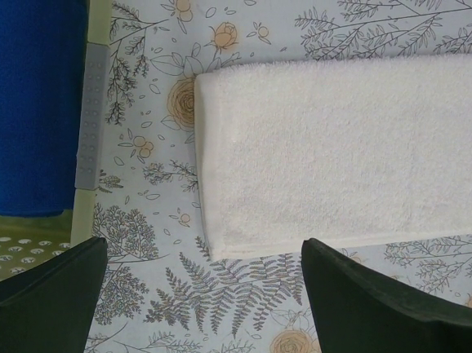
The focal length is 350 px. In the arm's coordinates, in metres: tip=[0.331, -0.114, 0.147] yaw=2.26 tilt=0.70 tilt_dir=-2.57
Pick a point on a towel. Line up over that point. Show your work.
Towel: at (360, 152)
Spot straight below the gripper: (189, 191)
Error right in the picture: about 0.143 m
Error up in the picture: about 0.031 m
Picture right, in the arm's axes = (cos(yaw), sin(yaw)) = (cos(2.26), sin(2.26)) = (-0.636, 0.772)
Picture up, in the arm's axes = (-sin(yaw), cos(yaw)) = (-0.772, -0.636)
Move = error right * picture right + error up * picture up = 0.143 * (-0.636, 0.772) + 0.031 * (-0.772, -0.636) = (-0.115, 0.091) m
Goal = tip + move = (0.331, -0.114) + (-0.115, 0.091) = (0.216, -0.023) m
Distance to move = sqrt((-0.115)^2 + 0.091^2) = 0.147 m
Lined up to begin with (within 0.02 m)? 0.147 >= 0.02, so no
